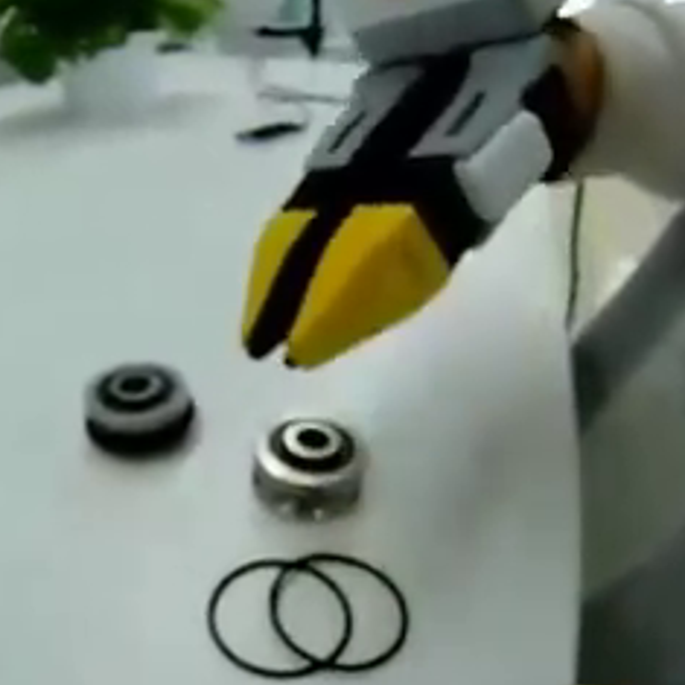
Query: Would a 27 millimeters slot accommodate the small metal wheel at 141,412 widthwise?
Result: No.
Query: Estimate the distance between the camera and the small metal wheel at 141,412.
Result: ~231 millimeters.
